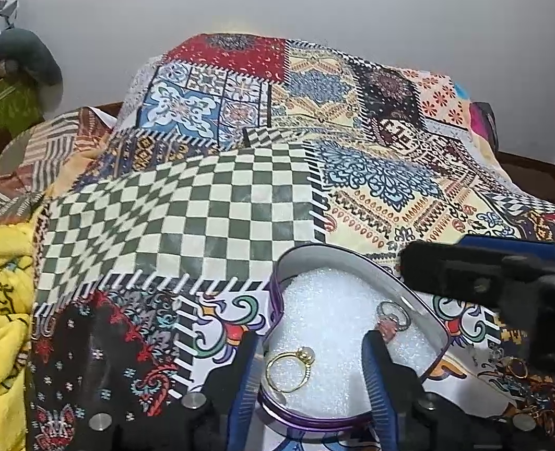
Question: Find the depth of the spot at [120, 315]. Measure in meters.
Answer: Somewhere near 0.17 m.

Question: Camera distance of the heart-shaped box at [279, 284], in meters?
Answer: About 0.17 m.

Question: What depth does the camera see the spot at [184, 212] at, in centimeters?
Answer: Looks like 22 cm.

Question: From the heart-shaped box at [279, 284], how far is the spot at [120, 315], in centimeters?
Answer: The distance is about 10 cm.

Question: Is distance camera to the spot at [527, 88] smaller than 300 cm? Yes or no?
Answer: Yes

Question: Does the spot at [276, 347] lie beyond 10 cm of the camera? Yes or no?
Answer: Yes

